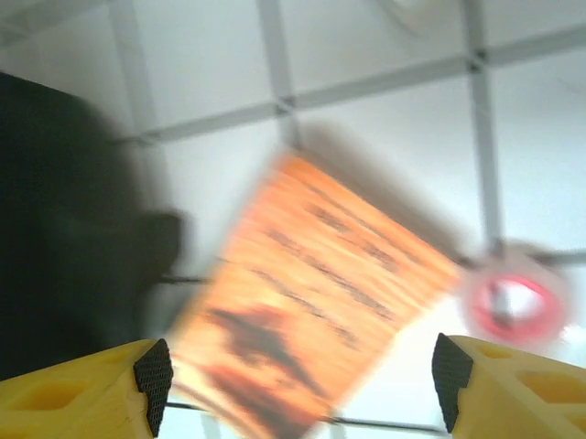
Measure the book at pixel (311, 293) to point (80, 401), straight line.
0.143 metres
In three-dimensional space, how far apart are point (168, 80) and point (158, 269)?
0.124 metres
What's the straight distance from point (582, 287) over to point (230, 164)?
0.196 metres
